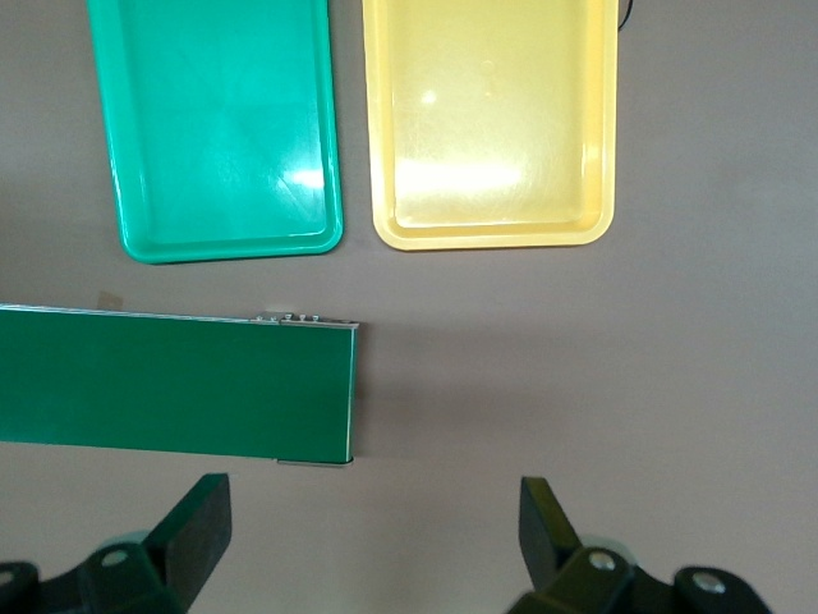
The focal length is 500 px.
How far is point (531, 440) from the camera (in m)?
0.603
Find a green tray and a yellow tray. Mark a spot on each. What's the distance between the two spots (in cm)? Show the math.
Green tray: pixel (217, 86), depth ≈ 54.9 cm
Yellow tray: pixel (492, 92), depth ≈ 54.7 cm
Difference across the image ≈ 30.7 cm
Depth difference = 54.9 - 54.7 = 0.2 cm
Distance = √(difference across the image² + depth difference²) = √(30.7² + 0.2²) = 30.7 cm
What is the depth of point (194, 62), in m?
0.546
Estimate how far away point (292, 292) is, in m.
0.582
